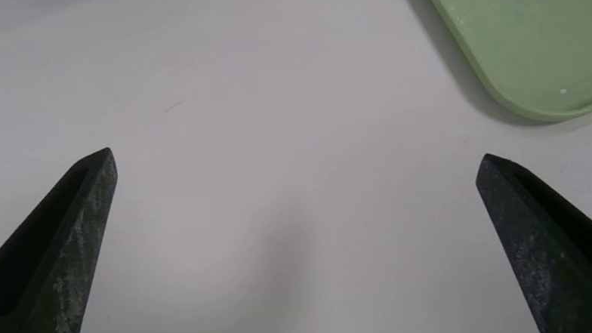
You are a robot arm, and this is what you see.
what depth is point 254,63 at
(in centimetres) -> 26.6
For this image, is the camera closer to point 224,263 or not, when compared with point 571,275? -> No.
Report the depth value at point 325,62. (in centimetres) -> 26.2
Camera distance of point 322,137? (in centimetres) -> 24.9
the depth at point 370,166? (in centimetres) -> 24.3
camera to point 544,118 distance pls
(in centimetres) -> 23.9
